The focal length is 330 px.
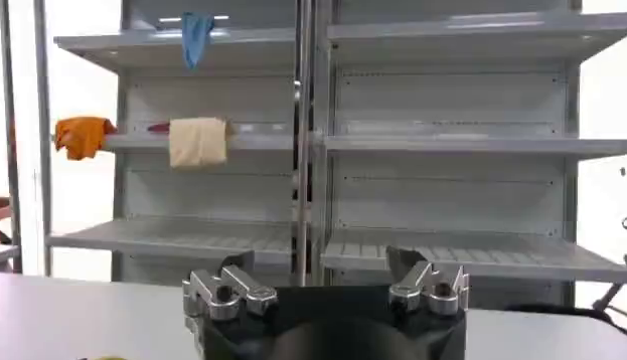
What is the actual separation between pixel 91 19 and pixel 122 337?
1.956 metres

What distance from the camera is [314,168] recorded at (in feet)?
3.101

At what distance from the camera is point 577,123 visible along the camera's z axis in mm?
1243

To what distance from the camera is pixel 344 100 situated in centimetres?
140.5

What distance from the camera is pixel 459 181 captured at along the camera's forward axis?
1.321 m

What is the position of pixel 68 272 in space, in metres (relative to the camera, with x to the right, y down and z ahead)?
(-1.389, 0.523, 1.867)

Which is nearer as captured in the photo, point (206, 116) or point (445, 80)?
point (445, 80)

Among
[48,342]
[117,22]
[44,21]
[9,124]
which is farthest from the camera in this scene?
[117,22]

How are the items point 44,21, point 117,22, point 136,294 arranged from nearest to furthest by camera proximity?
point 136,294, point 44,21, point 117,22

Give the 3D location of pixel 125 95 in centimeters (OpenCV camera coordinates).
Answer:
(-87.0, -39.2, 154.2)

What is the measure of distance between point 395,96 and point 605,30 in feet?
2.167

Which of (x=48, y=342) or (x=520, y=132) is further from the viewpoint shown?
(x=520, y=132)

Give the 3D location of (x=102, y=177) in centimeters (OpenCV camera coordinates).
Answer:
(-114.6, -1.3, 179.8)

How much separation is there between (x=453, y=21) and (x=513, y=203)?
732 millimetres

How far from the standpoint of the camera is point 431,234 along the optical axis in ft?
4.234

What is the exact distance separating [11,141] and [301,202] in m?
0.962

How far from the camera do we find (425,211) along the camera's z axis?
134.9cm

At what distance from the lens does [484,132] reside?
132.1cm

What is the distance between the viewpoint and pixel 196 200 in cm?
149.5

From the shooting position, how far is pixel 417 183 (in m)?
1.347

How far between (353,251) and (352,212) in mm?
333

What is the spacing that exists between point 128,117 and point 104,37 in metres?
0.461

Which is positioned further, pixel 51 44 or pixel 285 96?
pixel 51 44
